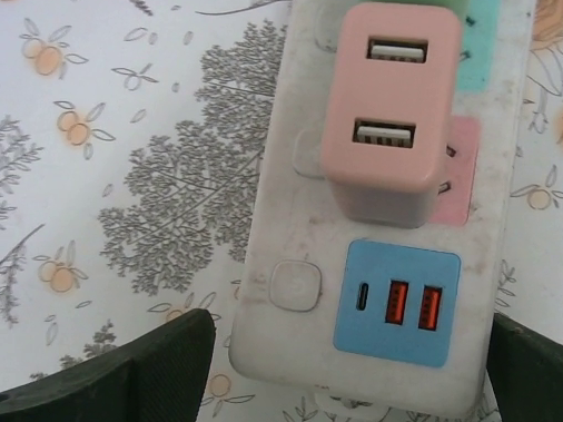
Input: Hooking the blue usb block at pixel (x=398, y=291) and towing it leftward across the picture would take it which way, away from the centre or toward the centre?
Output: toward the centre
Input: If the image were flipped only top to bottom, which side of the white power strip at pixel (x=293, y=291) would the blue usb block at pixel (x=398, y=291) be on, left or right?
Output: right
